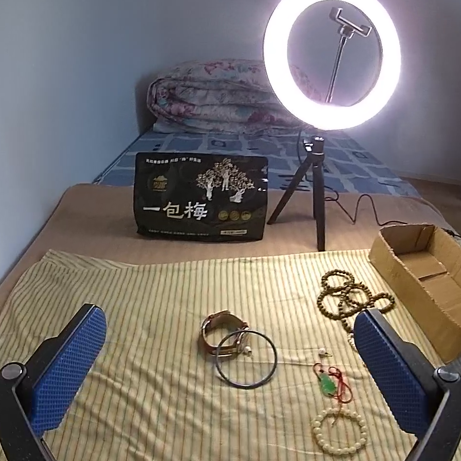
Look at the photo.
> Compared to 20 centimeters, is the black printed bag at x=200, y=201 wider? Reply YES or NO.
NO
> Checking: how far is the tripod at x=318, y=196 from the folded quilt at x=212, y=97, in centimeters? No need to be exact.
~84 centimeters
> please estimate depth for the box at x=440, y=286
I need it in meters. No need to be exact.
~0.43 meters
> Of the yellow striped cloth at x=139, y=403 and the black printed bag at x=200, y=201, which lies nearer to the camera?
The yellow striped cloth
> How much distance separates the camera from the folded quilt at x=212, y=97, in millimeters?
~1179 millimeters
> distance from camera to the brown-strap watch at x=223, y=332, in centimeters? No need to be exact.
~36 centimeters
